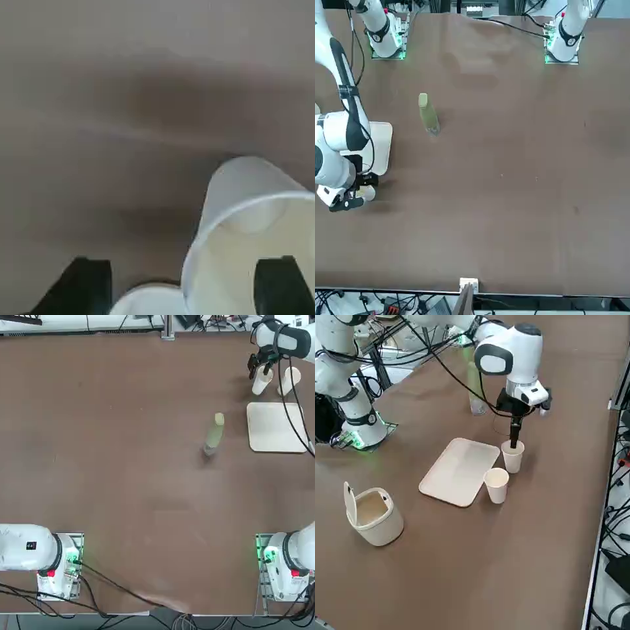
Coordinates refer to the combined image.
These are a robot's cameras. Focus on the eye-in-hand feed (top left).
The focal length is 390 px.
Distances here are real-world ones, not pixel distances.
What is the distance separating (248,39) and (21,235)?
196 millimetres

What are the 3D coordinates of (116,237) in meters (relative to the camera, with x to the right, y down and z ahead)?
(-0.027, 0.054, 0.271)

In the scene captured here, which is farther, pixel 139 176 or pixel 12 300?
pixel 12 300

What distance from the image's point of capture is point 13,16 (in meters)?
0.243

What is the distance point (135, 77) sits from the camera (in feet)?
0.803

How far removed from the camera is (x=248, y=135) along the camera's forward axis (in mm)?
246

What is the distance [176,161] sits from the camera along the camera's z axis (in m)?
0.255

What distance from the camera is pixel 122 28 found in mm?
238

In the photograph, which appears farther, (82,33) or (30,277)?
(30,277)

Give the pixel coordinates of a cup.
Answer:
[241,184]

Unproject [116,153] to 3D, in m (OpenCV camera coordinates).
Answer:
(-0.026, -0.003, 0.257)

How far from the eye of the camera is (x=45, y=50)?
9.68 inches

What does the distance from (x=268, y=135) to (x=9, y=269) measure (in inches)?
7.73

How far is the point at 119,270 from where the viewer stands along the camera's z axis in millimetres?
277

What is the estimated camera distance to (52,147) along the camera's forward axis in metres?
0.260

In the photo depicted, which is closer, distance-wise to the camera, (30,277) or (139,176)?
(139,176)

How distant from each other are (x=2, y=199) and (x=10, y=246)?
3.3 cm

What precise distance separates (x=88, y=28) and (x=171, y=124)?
7.6cm
